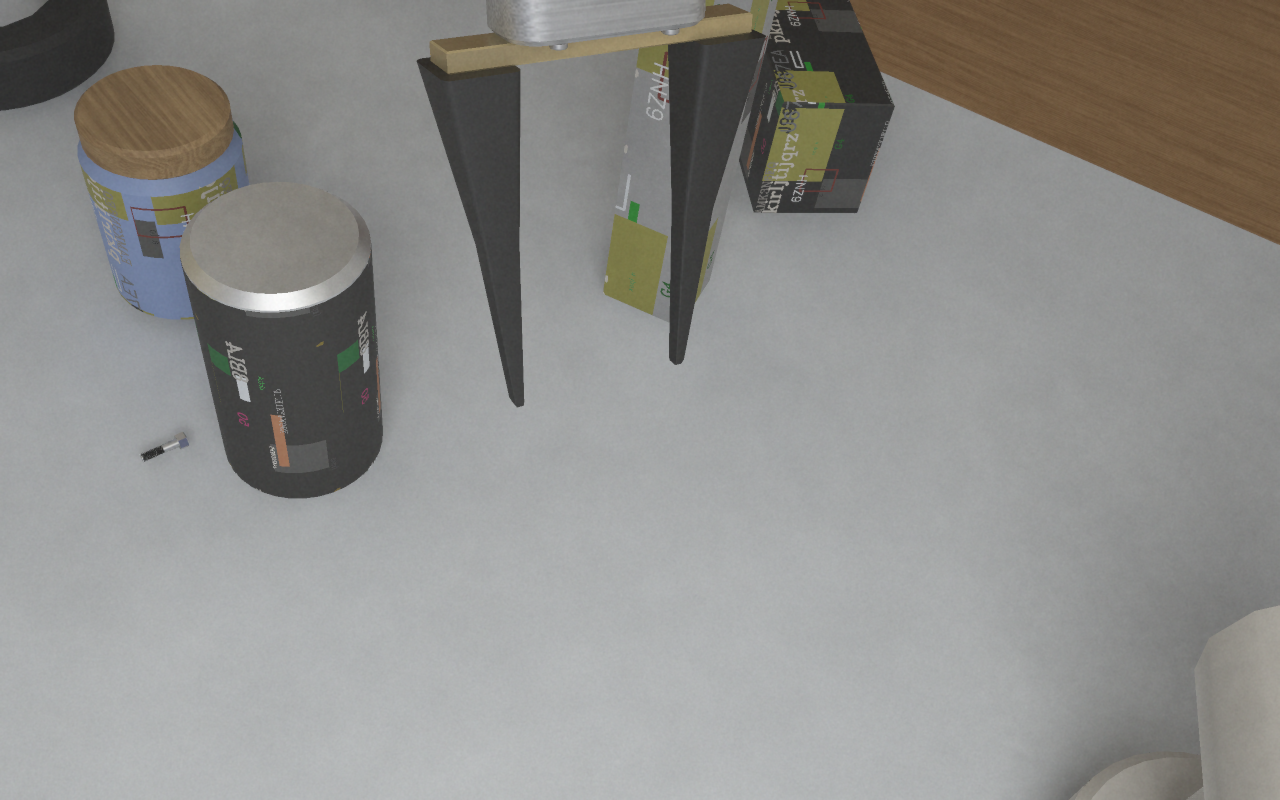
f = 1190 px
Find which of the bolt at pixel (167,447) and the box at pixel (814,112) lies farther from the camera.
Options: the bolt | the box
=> the box
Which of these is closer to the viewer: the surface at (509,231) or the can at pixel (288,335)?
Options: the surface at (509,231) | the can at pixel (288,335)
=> the surface at (509,231)
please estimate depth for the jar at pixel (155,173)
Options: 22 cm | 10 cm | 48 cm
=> 48 cm
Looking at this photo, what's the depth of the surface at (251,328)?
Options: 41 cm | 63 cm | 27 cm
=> 41 cm
